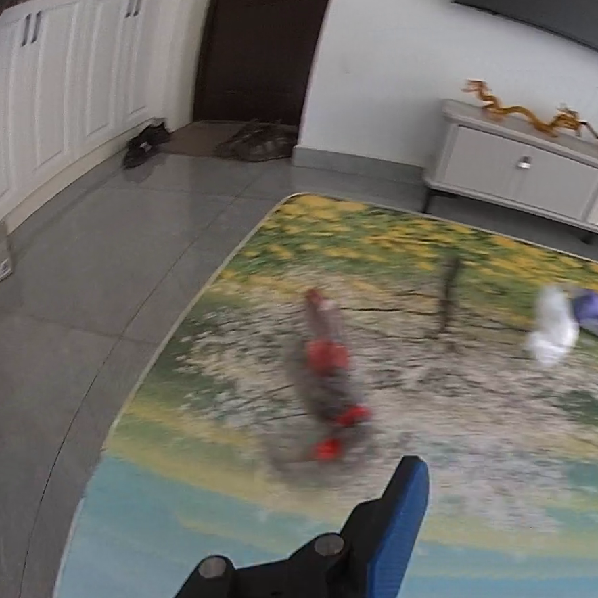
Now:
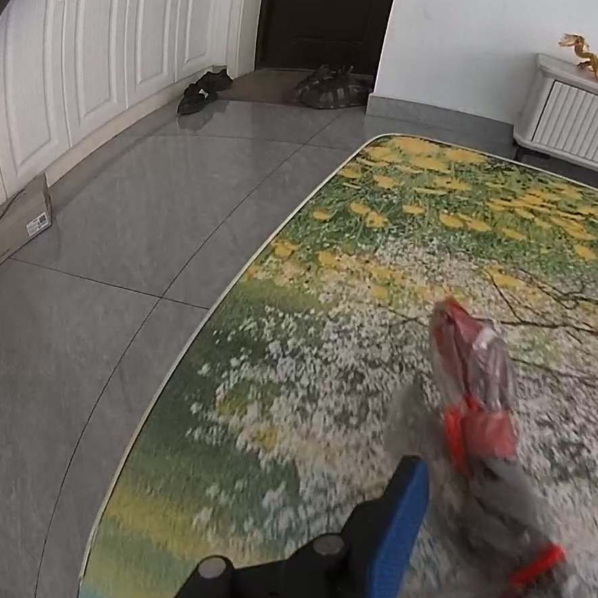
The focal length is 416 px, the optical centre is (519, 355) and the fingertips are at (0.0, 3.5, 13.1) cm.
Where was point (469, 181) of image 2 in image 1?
[350, 224]
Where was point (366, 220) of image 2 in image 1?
[282, 259]
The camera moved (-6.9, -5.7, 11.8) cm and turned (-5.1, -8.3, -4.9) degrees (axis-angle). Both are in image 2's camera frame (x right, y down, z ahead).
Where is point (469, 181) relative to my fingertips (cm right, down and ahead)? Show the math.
Same point in image 1: (350, 224)
Lens distortion: too large to triangulate
Depth by eye ≈ 29.2 cm
Right of the camera ≈ -3.7 cm
Down from the camera ≈ -13.1 cm
Offset = (right, down, depth) - fingertips = (-3.7, -13.1, 29.2) - (0.0, 3.5, 13.1) = (-3.7, -16.6, 16.1) cm
Between the fingers? no
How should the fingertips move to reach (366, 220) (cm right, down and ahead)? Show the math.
Same point in image 1: (282, 259)
Lens distortion: too large to triangulate
Depth by eye ≈ 22.4 cm
Right of the camera ≈ -9.0 cm
Down from the camera ≈ -7.9 cm
Offset = (right, down, depth) - fingertips = (-9.0, -7.9, 22.4) - (0.0, 3.5, 13.1) = (-9.0, -11.4, 9.3) cm
Between the fingers? no
